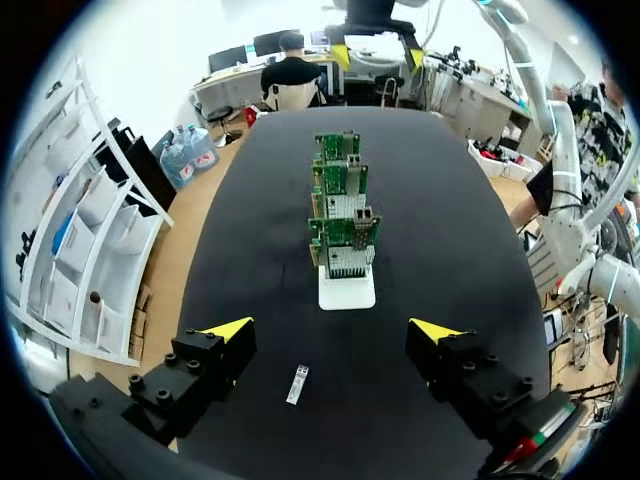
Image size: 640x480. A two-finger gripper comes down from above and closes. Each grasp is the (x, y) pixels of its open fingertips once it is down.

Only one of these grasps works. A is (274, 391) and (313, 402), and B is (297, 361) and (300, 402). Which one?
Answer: A

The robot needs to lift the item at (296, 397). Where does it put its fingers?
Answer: [[288, 379], [308, 385]]

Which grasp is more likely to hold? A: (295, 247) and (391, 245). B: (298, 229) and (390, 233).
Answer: B

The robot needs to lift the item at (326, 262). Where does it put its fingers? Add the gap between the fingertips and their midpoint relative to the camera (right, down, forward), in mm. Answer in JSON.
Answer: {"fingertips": [[303, 228], [385, 235]], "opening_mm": 78, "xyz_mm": [14, -12, 198]}

